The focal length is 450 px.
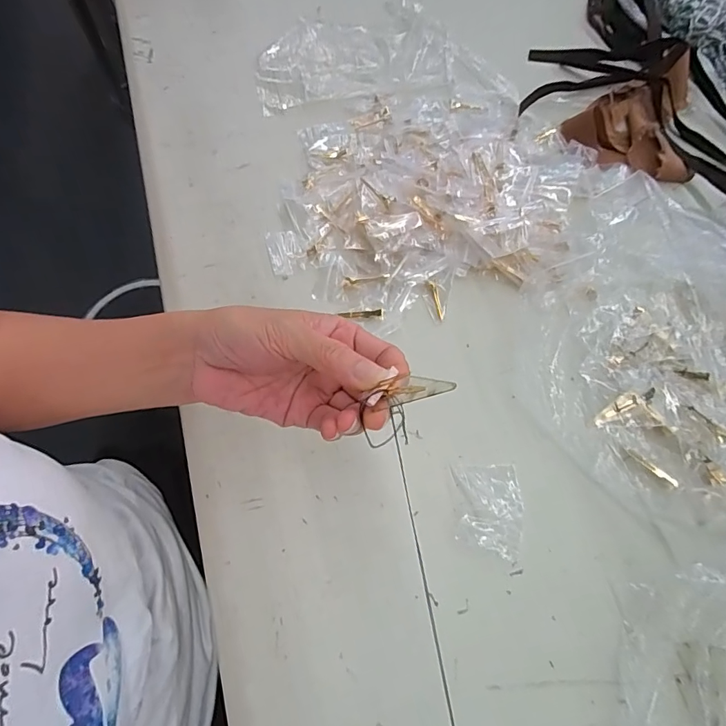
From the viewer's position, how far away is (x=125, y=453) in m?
0.496

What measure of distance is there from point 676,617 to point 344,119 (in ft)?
1.793

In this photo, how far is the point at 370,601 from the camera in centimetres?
31.2

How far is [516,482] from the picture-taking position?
0.344 m

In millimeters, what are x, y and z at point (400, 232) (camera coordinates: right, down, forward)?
(34, -120, 410)

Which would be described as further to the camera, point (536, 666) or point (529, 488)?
point (529, 488)

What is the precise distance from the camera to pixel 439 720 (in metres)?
0.284

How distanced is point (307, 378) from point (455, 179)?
0.274 m

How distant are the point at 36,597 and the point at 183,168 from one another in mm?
426

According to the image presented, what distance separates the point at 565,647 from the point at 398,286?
30.3 cm

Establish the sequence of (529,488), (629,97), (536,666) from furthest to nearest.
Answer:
(629,97)
(529,488)
(536,666)

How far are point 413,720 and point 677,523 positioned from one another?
23.1 centimetres

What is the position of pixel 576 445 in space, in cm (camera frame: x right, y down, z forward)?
(17.1, 6.6, 35.8)

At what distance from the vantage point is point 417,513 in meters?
0.338

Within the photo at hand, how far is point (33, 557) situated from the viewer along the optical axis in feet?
0.689

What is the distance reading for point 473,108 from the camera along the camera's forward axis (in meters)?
0.518

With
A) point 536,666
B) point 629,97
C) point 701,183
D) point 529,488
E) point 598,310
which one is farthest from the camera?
point 629,97

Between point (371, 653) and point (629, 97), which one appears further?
point (629, 97)

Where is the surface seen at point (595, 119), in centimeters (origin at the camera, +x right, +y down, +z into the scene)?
(25.4, -26.6, 49.0)

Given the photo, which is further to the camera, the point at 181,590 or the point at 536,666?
the point at 181,590

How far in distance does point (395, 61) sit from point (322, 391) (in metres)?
0.476

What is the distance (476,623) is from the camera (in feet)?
1.010

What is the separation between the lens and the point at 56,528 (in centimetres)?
22.4
